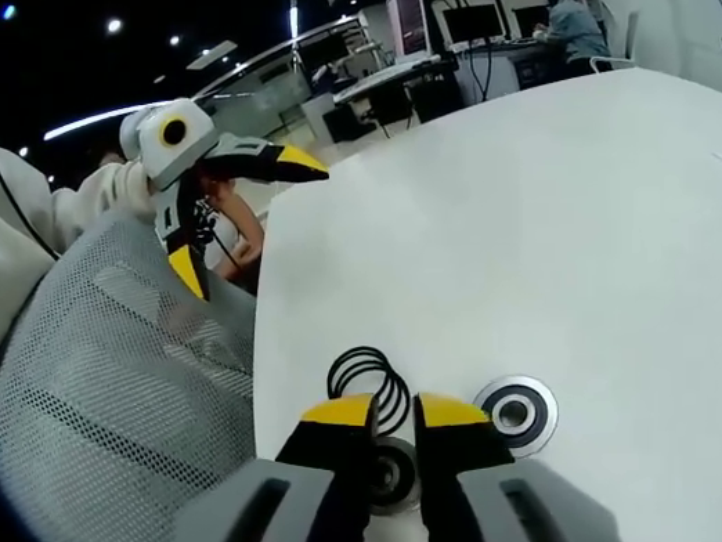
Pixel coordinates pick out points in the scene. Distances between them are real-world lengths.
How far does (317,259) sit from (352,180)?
0.176 meters

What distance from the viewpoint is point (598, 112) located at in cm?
29.9

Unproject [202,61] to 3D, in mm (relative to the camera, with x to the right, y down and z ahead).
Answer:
(-2709, -3350, 3358)

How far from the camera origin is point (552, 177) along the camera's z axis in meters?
0.236

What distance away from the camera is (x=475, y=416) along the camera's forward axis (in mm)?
82

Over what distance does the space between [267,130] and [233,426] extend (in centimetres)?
510.7

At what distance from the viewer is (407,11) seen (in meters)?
0.519

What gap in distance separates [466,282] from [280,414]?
16.0 centimetres

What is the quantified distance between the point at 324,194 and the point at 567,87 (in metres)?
0.576

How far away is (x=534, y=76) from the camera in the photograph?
1400mm

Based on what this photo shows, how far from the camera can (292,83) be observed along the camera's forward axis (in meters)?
4.028

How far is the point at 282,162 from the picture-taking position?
0.225 m

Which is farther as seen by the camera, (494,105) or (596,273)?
(494,105)

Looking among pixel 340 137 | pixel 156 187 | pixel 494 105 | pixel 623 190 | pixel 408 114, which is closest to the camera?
pixel 623 190

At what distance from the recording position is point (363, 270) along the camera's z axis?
0.842 feet

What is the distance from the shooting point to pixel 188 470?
141 mm

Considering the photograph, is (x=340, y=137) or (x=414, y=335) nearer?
(x=414, y=335)

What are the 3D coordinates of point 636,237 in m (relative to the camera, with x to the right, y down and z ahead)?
(0.204, -0.022, 0.145)

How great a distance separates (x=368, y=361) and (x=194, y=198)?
218 millimetres

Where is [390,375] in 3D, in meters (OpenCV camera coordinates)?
(0.017, 0.063, 0.168)

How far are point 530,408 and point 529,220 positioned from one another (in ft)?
0.537

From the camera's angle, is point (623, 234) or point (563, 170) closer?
point (623, 234)

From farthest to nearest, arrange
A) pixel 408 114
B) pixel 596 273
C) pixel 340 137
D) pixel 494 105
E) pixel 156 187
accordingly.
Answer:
pixel 340 137 → pixel 408 114 → pixel 494 105 → pixel 156 187 → pixel 596 273
